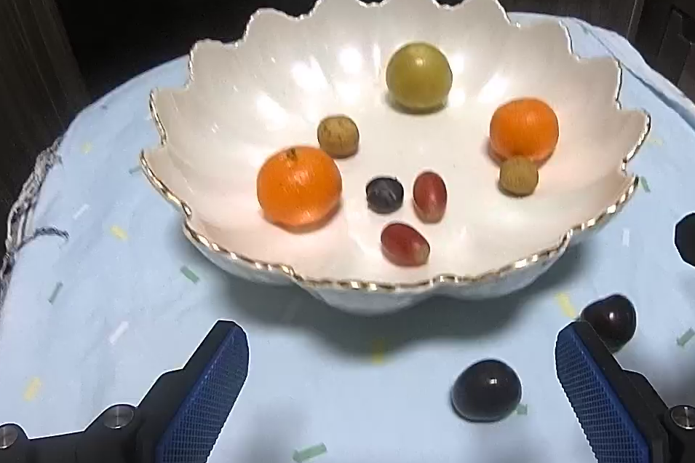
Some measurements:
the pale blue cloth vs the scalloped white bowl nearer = pale blue cloth
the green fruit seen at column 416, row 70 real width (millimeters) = 46
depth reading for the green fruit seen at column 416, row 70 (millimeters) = 291
